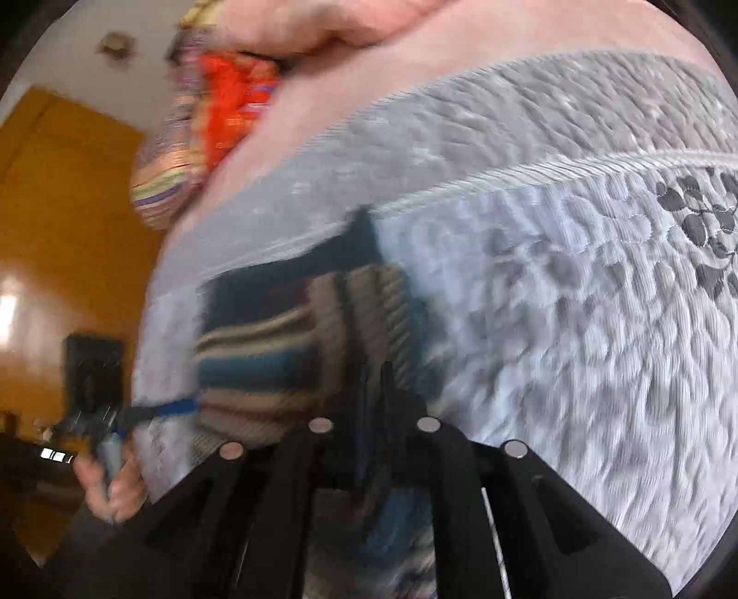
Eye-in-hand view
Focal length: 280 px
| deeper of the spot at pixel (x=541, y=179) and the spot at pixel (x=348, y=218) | the spot at pixel (x=348, y=218) |
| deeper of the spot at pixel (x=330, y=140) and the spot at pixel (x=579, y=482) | the spot at pixel (x=330, y=140) |
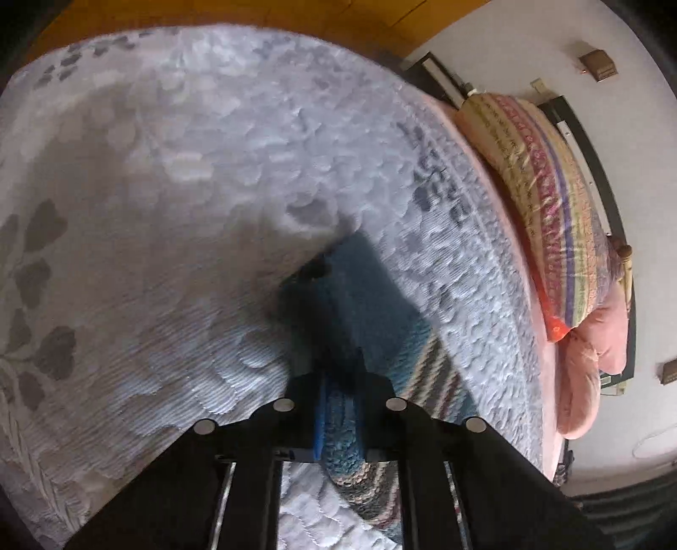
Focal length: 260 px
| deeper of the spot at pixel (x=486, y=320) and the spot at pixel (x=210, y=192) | the spot at pixel (x=486, y=320) |
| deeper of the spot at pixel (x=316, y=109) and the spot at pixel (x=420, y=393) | the spot at pixel (x=316, y=109) |
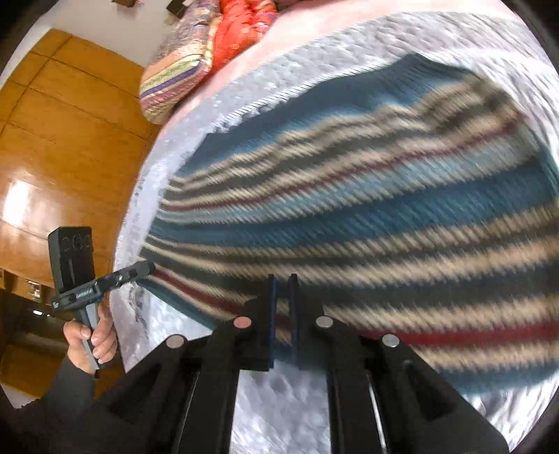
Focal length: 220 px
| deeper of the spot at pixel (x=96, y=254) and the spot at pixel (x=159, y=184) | the spot at pixel (x=96, y=254) |
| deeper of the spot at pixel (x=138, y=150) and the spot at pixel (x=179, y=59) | the spot at pixel (x=138, y=150) |
